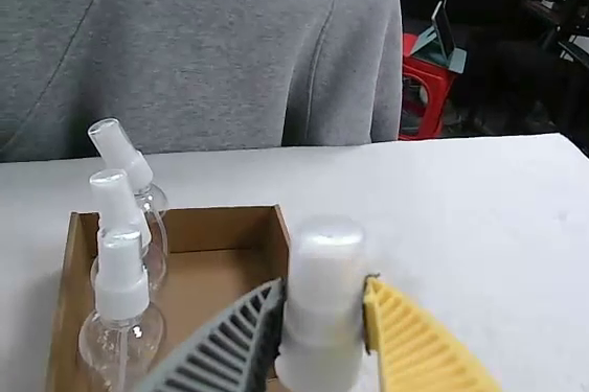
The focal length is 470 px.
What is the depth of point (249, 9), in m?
0.446
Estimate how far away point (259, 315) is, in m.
0.108
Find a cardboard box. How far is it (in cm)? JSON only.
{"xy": [226, 251], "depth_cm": 42.3}
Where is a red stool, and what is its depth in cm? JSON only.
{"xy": [435, 78], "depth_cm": 196.6}
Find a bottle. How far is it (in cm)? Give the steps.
Location: (121, 332)
Endpoints: (90, 313), (163, 328)
Size in the image = sqrt((163 - 90)^2 + (328 - 313)^2) = 75 px
Actual size: about 4.0 cm
Depth = focal length * actual size / size in the image = 470 * 4.0 / 75 = 25.1 cm
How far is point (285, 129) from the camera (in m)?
0.582
